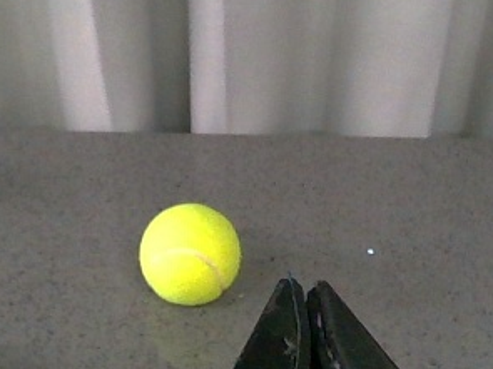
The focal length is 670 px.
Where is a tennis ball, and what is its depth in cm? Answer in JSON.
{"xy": [191, 249], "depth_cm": 42.2}
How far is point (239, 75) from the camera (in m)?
0.62
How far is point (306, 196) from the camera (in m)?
0.57
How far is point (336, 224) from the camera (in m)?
0.54
